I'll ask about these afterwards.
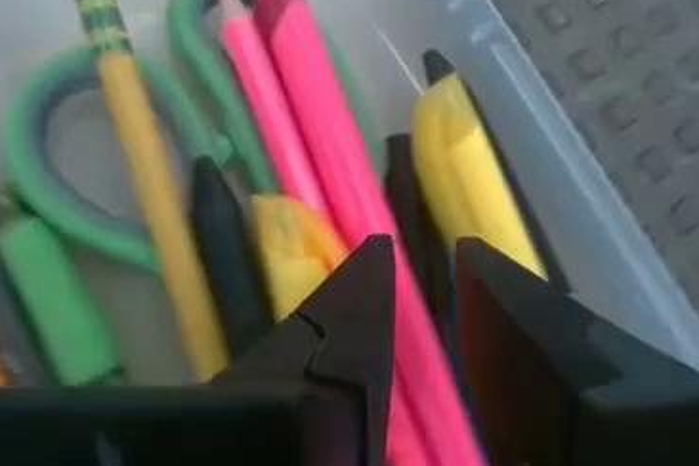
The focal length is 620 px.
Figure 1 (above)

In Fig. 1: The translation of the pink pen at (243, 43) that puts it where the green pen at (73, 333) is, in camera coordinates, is 0.029 m left, 0.057 m down and 0.014 m back.
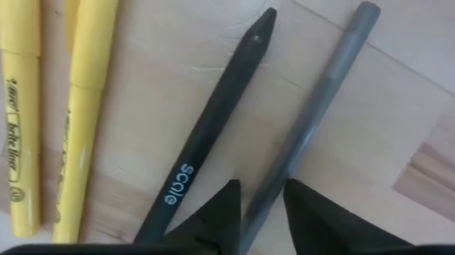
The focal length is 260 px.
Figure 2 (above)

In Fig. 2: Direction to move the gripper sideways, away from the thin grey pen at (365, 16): left.
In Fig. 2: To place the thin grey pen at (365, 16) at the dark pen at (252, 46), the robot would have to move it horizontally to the left in the image.
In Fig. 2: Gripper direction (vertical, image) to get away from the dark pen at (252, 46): down.
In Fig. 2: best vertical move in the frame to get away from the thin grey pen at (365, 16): down
